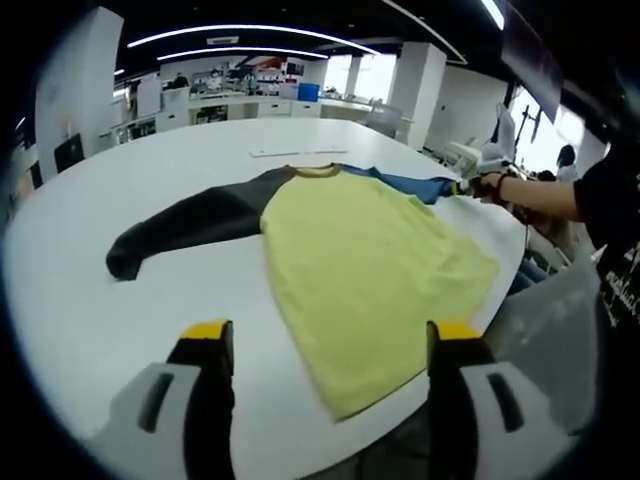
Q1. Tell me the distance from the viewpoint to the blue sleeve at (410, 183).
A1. 50.9 cm.

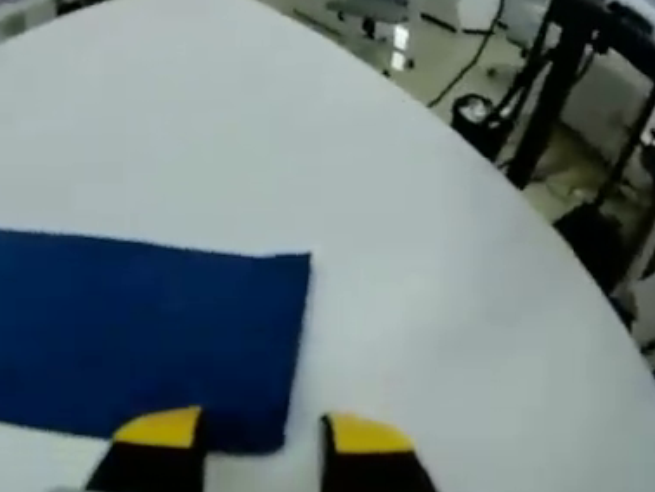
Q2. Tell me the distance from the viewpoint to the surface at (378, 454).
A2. 8.2 cm.

